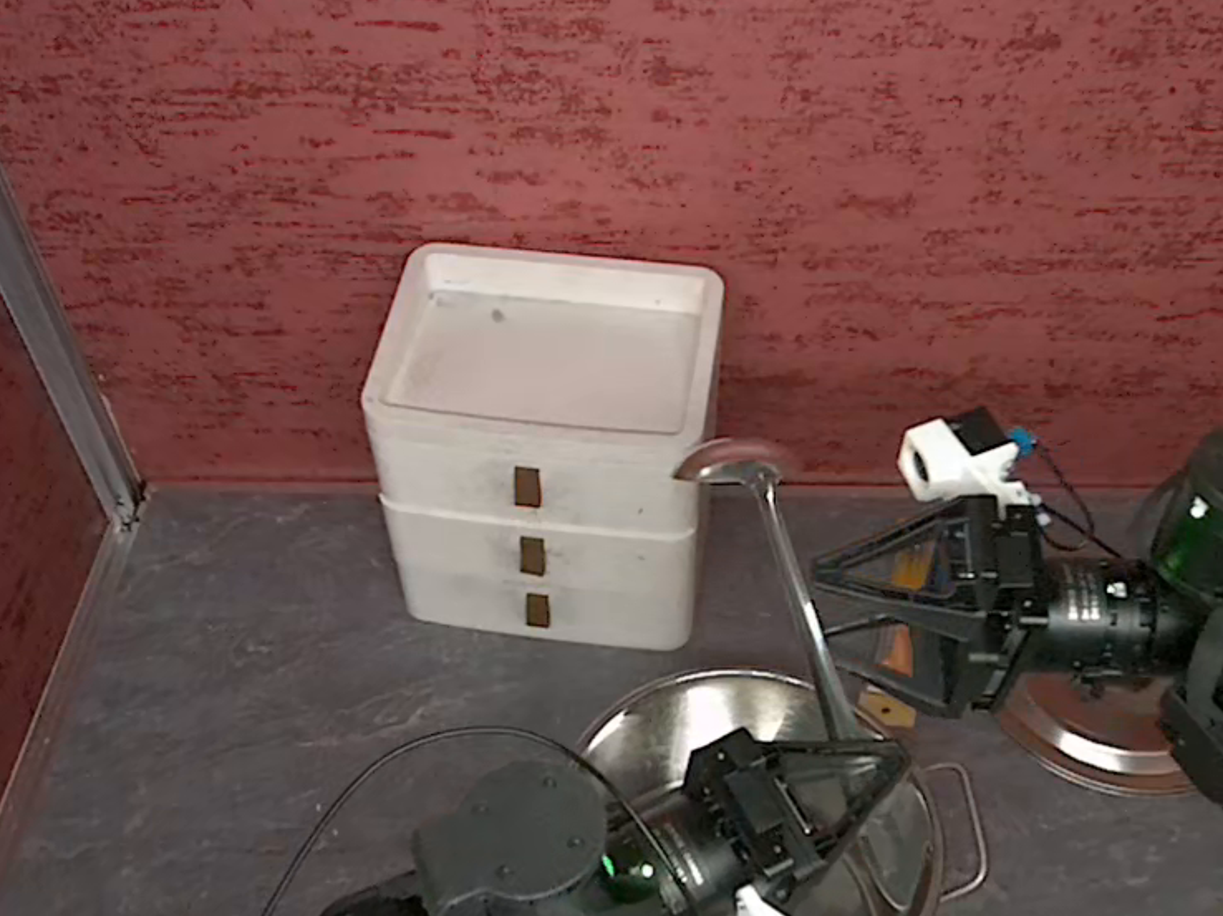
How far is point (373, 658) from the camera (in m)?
1.103
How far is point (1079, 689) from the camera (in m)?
0.564
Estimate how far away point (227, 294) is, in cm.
109.0
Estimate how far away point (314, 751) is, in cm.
104.0
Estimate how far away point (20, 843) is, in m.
1.007
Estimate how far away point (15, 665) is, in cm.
108.0
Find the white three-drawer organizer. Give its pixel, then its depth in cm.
(534, 423), 94.3 cm
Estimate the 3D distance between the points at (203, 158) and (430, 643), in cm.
45.3
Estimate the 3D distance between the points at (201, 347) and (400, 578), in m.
0.298
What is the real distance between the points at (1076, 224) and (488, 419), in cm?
53.2
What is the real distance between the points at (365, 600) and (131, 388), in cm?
31.4
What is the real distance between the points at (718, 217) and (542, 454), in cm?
26.8
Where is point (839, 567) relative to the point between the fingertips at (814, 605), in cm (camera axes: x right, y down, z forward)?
0.7, -1.8, -3.2
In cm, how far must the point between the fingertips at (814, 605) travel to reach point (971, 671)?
8.0
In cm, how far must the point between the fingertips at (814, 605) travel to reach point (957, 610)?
8.0
